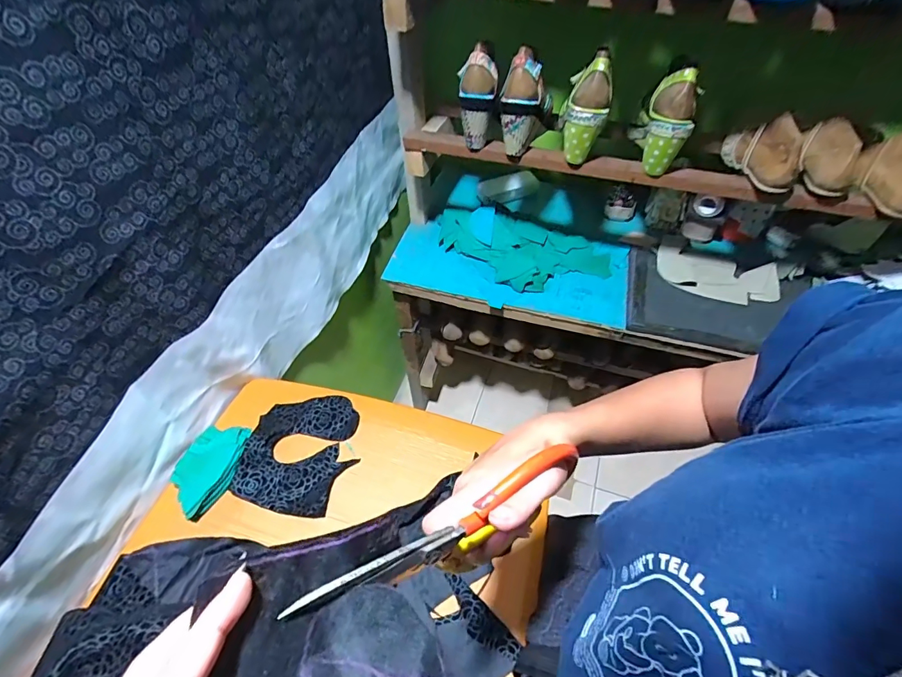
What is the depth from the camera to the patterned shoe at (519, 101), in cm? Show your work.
Edge pixels: (530, 46), (511, 159)
True size across the line of sight ≈ 18.7 cm
Size in pixels = √((530 − 511)² + (159 − 46)²) = 115 px
Focal length ≈ 440 px
Distance = focal length × true size ÷ size in pixels = 440 × 18.7 ÷ 115 = 71.5 cm
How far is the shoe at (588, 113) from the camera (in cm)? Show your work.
Edge pixels: (605, 46), (568, 165)
True size across the line of sight ≈ 20.7 cm
Size in pixels = √((605 − 568)² + (165 − 46)²) = 125 px
Distance = focal length × true size ÷ size in pixels = 440 × 20.7 ÷ 125 = 72.9 cm
